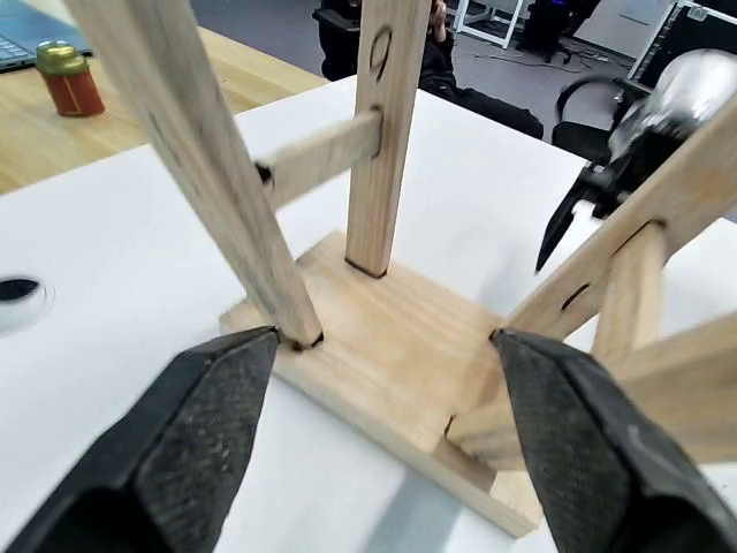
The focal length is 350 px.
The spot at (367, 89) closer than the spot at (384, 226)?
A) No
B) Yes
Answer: B
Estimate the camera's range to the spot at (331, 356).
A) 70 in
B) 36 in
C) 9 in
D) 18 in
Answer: C
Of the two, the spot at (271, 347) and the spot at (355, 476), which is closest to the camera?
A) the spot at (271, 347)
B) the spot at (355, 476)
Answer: A
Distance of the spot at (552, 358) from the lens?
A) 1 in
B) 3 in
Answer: B
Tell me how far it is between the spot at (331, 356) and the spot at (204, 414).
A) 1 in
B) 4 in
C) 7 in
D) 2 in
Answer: C
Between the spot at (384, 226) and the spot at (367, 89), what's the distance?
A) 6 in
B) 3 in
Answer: B
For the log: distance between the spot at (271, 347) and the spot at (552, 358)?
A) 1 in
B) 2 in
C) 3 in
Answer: C
